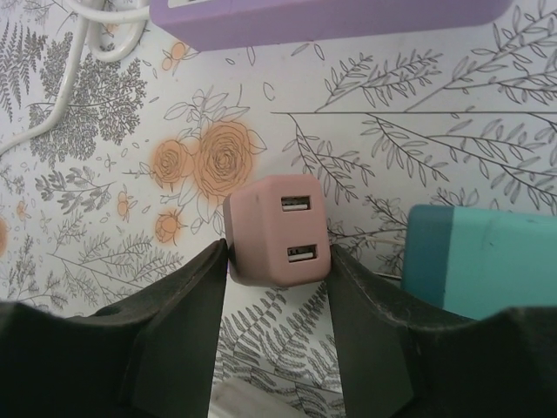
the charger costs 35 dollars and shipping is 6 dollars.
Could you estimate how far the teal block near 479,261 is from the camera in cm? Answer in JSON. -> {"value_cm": 10.0}
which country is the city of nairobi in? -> nairobi is in kenya.
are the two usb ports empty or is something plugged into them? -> both usb ports are empty.
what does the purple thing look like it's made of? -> it looks like it's made of plastic.
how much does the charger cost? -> the charger costs 35 dollars.
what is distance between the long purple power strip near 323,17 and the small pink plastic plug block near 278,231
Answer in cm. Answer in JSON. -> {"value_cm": 8.9}
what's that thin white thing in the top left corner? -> it's a white cable.
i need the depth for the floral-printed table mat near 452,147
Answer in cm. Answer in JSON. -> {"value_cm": 12.9}
